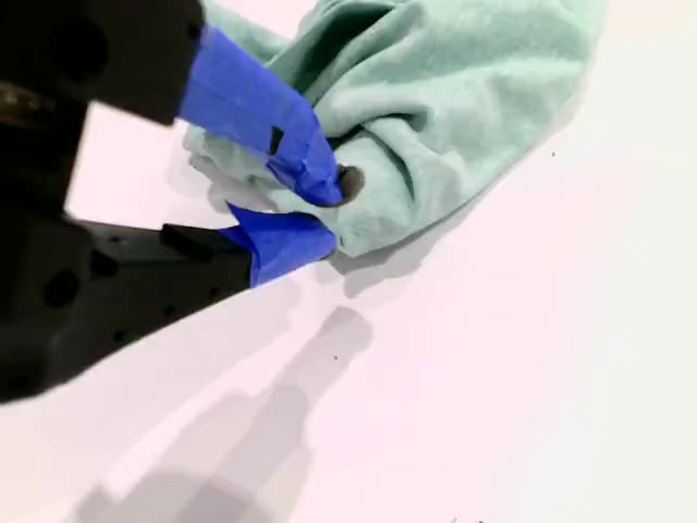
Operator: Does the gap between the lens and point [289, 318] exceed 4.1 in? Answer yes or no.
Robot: Yes
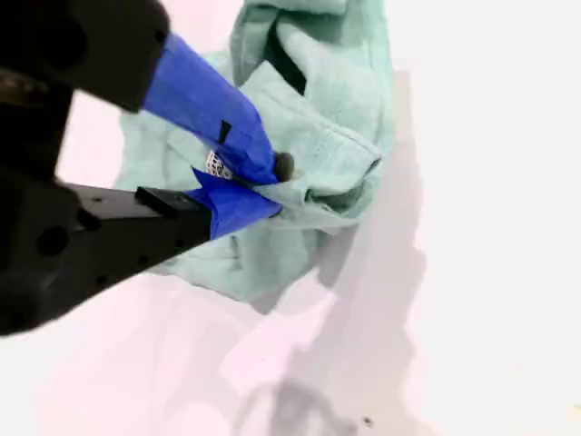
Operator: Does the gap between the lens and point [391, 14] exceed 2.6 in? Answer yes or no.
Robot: Yes
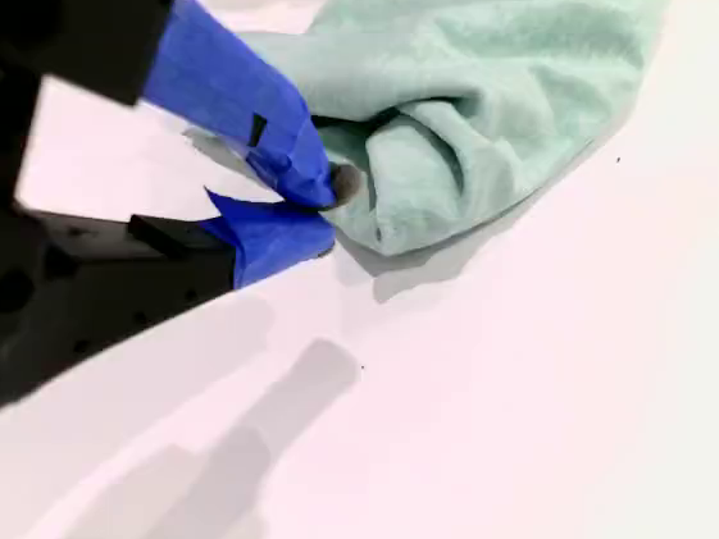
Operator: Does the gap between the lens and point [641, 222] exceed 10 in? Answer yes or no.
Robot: No
